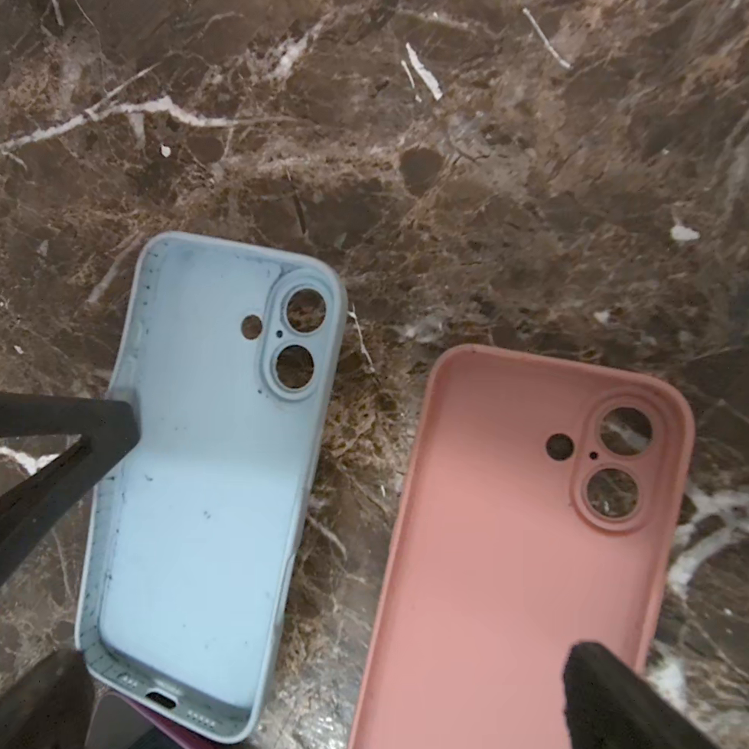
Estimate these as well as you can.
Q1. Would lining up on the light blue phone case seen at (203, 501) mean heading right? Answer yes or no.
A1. No

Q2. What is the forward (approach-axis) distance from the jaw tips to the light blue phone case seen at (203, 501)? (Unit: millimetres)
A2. Around 78 mm

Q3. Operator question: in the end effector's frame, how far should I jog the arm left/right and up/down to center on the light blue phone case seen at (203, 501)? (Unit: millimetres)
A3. 41 mm to the left and 26 mm down

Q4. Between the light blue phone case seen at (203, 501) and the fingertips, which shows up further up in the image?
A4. The light blue phone case seen at (203, 501)

